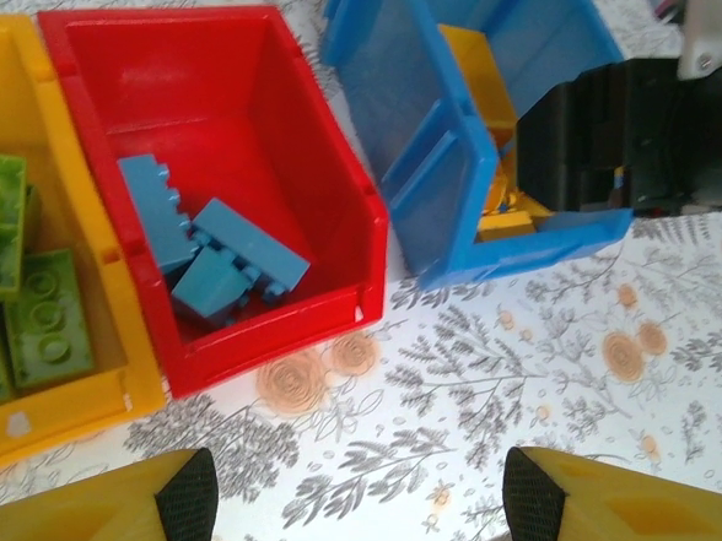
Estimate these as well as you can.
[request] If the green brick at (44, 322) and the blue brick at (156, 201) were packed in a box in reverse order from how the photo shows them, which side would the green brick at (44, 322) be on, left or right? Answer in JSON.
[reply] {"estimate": "right"}
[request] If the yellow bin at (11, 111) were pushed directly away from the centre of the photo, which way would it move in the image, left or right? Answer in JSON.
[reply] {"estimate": "left"}
